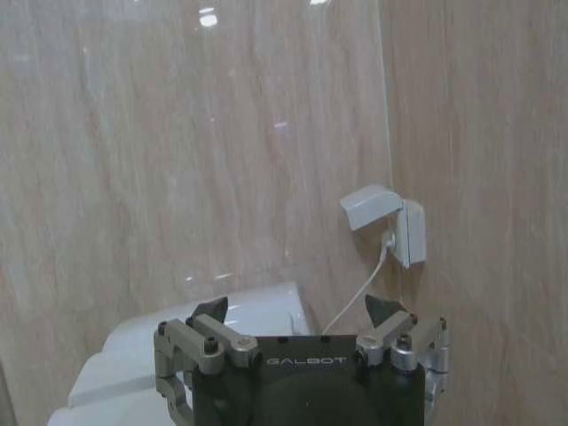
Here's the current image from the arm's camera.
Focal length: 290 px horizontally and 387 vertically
Q1. What distance separates the corded wall socket @ 412,234 from the camera? (in centimeters)
A1. 56.4 cm

Q2. dist the corded wall socket @ 412,234 to pixel 157,77? (in centimeters)
A2. 59.8 cm

Q3. Checking: how far is pixel 343,220 from pixel 360,142? (in centimeters)
A3. 14.4 cm

